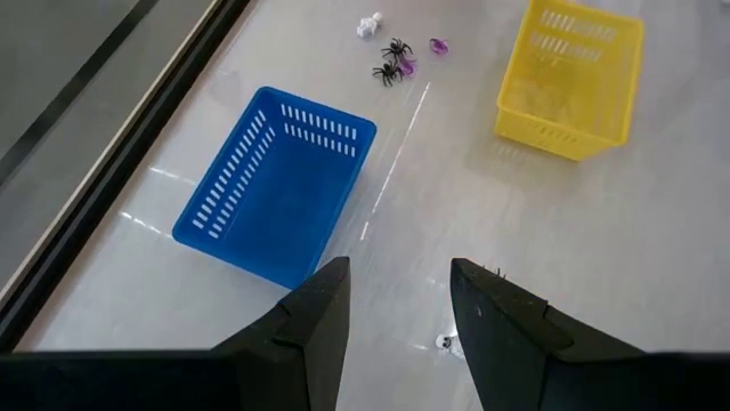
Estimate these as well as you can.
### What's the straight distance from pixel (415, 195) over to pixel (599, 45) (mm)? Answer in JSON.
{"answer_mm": 257}

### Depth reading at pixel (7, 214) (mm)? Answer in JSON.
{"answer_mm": 1230}

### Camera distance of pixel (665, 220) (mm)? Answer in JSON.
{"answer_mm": 345}

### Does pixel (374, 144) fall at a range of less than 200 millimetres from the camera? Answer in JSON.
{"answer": false}

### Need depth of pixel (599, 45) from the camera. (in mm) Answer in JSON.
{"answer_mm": 386}

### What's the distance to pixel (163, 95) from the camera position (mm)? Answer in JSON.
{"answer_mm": 379}

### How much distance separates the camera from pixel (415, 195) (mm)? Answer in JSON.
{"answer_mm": 354}

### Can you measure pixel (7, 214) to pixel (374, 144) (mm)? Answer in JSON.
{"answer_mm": 1492}

